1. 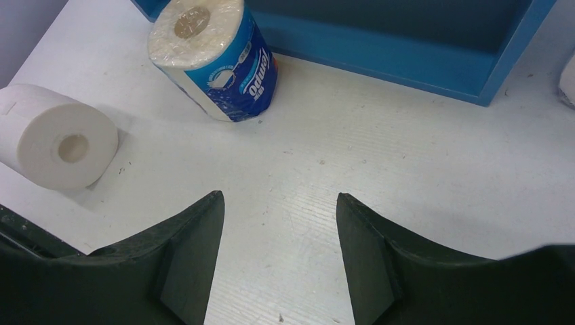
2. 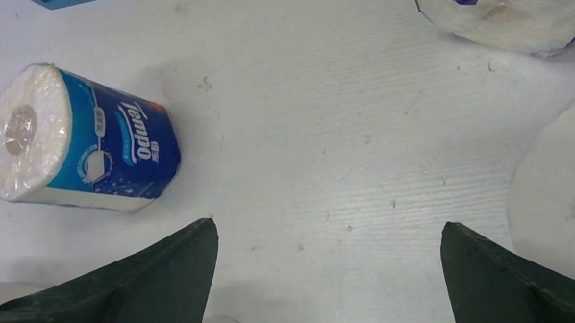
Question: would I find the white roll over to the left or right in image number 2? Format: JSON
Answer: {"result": "left"}

